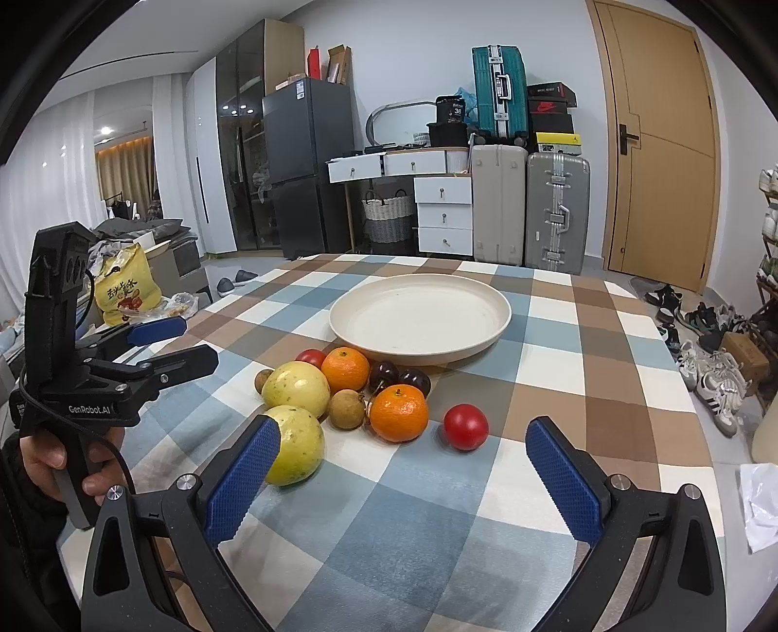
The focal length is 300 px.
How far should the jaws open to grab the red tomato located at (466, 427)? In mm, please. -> The red tomato located at (466, 427): about 36 millimetres.
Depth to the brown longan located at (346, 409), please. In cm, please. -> That's 23.3 centimetres.
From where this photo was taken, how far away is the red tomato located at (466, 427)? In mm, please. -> Approximately 211 millimetres.
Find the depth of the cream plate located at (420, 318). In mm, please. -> It's 391 millimetres away.
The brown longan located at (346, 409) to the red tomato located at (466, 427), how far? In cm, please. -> Around 9.5 centimetres.
